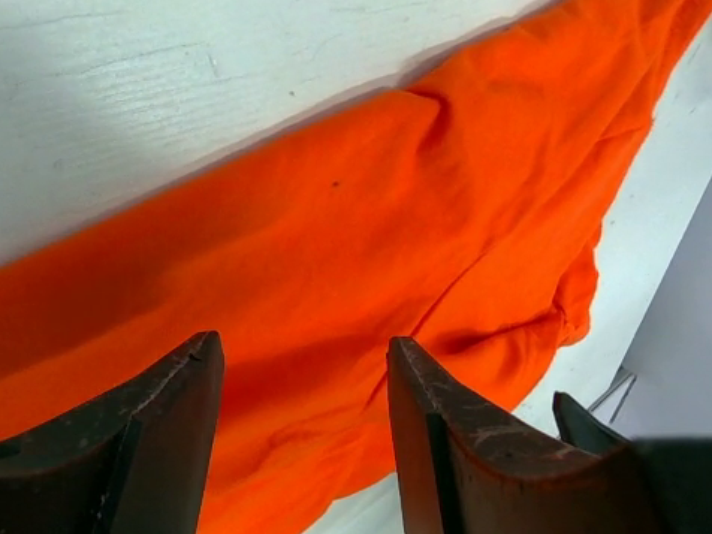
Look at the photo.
depth of point 298,340: 19.7 centimetres.
point 29,377 depth estimate: 14.0 centimetres.
point 608,201 vs point 0,63 closest: Point 0,63.
range to point 27,186: 12.4 centimetres.
point 661,298 depth from viewpoint: 67.2 centimetres.
